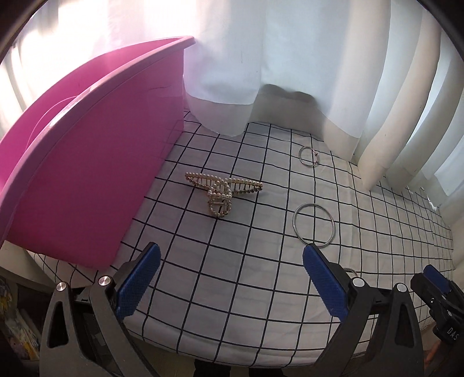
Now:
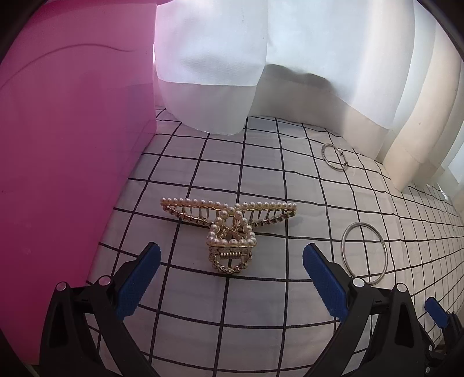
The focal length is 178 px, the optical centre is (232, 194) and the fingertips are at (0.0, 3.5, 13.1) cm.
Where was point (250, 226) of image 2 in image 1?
[231, 191]
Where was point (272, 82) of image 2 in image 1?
[268, 97]
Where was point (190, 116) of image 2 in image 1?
[207, 121]
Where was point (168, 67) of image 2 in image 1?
[193, 87]
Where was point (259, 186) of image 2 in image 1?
[244, 171]
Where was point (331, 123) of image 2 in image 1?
[315, 130]
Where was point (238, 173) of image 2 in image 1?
[233, 162]
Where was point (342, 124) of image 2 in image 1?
[322, 132]
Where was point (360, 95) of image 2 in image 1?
[334, 111]
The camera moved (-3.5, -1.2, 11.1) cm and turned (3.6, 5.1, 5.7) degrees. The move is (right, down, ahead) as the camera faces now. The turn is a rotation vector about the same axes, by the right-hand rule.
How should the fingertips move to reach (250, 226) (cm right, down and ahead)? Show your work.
In image 1: (231, 191)
Lens distortion: small
With the camera's turn undone = (231, 191) rotated by (-3.6, -5.1, -5.7) degrees = (215, 203)
Parallax in x = 215 − 250 = -35 px
Pixels from centre = 215 − 232 = -17 px
Depth = (focal length × move right − pixels from centre × move ahead) ÷ parallax = (178 × (-3.5) − (-17) × 11.1) ÷ (-35) = (-623 − (-188.7)) ÷ (-35) = -434.3 ÷ (-35) = 12.4 cm
Right of the camera = (x − centre x) × depth ÷ focal length = (250 − 232) × 12.4 ÷ 178 = 1.3 cm
Down from the camera = (y − centre y) × depth ÷ focal length = (226 − 194) × 12.4 ÷ 178 = 2.2 cm
From the fingertips = (right, down, depth) − fingertips = (1.3, 2.2, 12.4) − (0.0, 3.5, 13.1) = (1.3, -1.3, -0.7) cm
Between the fingers? maybe
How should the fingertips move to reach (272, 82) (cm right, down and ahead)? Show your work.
In image 1: (268, 97)
Lens distortion: too large to triangulate
Depth by eye ≈ 22.6 cm
Right of the camera ≈ 6.1 cm
Down from the camera ≈ -17.0 cm
From the fingertips = (right, down, depth) − fingertips = (6.1, -17.0, 22.6) − (0.0, 3.5, 13.1) = (6.1, -20.5, 9.5) cm
Between the fingers? no
